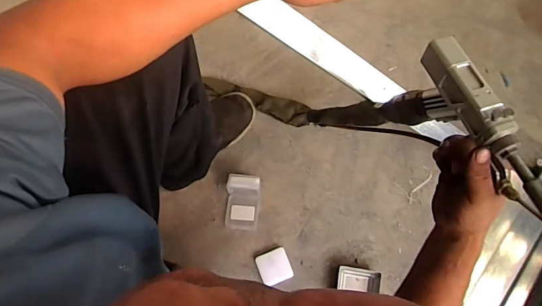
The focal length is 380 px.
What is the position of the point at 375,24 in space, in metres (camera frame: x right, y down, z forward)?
(0.254, -0.310, 0.914)

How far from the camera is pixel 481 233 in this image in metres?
0.45

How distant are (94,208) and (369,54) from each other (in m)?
0.77

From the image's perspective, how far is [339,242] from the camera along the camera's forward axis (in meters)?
0.82

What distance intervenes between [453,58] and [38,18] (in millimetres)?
411

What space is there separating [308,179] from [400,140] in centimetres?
22.1

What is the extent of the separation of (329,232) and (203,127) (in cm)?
36.8

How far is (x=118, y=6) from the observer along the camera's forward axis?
32.1 cm

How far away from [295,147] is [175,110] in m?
0.41

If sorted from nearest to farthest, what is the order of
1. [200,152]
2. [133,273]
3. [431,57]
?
[133,273], [431,57], [200,152]

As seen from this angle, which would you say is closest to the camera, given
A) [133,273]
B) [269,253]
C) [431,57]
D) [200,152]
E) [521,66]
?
[133,273]

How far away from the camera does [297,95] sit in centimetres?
89.0

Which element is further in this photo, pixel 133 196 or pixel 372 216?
pixel 372 216

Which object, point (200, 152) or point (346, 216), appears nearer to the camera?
point (200, 152)

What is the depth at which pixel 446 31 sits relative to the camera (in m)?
0.94

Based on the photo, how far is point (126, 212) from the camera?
359mm

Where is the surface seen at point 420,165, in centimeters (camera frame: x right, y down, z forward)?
(32.4, 2.7, 81.8)

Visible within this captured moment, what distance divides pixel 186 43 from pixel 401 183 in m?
0.58

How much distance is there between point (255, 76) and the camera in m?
0.90

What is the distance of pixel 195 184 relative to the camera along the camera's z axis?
838mm

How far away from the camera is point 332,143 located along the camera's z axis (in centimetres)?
84.4

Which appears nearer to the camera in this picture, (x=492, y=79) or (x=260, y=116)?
(x=260, y=116)

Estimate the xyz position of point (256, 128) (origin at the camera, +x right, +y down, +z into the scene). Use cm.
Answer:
(-3.3, -5.3, 84.3)
